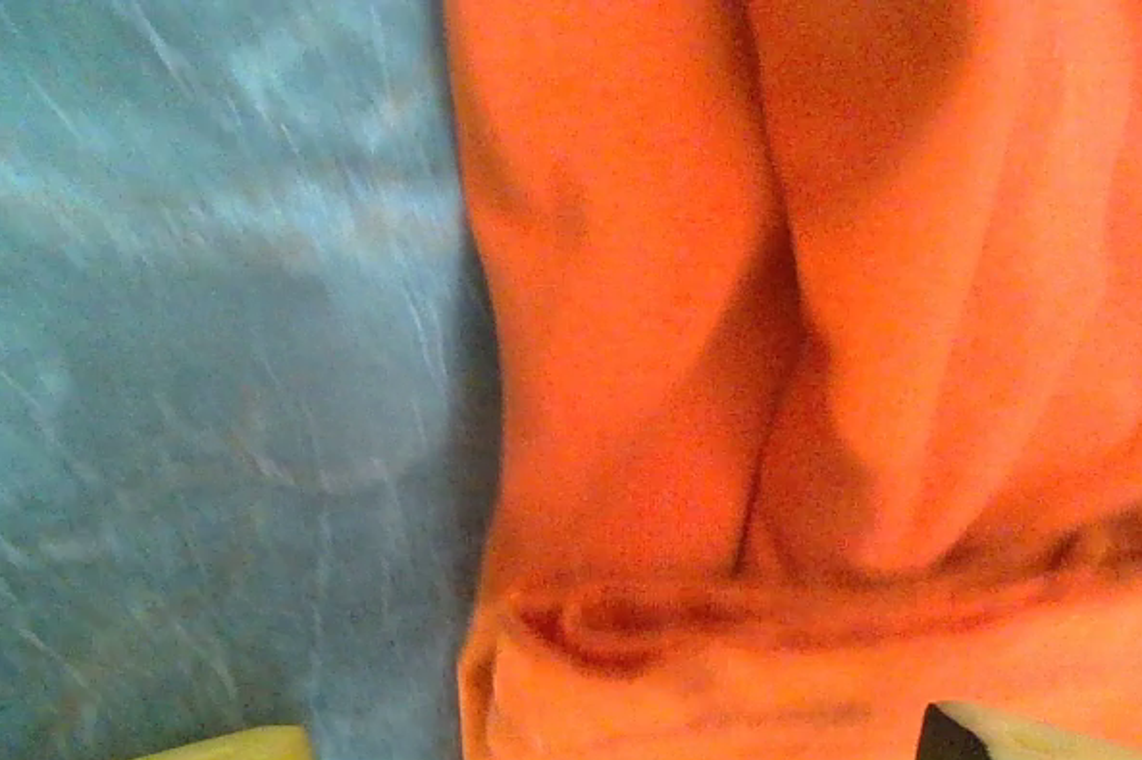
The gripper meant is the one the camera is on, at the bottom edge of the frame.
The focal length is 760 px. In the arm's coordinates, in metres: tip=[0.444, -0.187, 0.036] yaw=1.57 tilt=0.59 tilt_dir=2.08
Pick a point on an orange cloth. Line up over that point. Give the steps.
Orange cloth: pixel (857, 279)
Where the gripper would land: (571, 705)
Error right in the picture ≈ 0.035 m
Error up in the picture ≈ 0.056 m
Picture right, in the arm's axes = (cos(yaw), sin(yaw)) = (cos(1.57), sin(1.57)) = (0.001, 1.000)
Picture up, in the arm's axes = (-sin(yaw), cos(yaw)) = (-1.000, 0.001)
Move = error right · picture right + error up · picture up = 0.035 · (0.001, 1.000) + 0.056 · (-1.000, 0.001) = (-0.056, 0.035) m
Goal = tip + move = (0.444, -0.187) + (-0.056, 0.035) = (0.388, -0.152) m
Distance to move = √((-0.056)² + 0.035²) = 0.066 m
Lined up to begin with (within 0.02 m)? 0.066 ≥ 0.02, so no
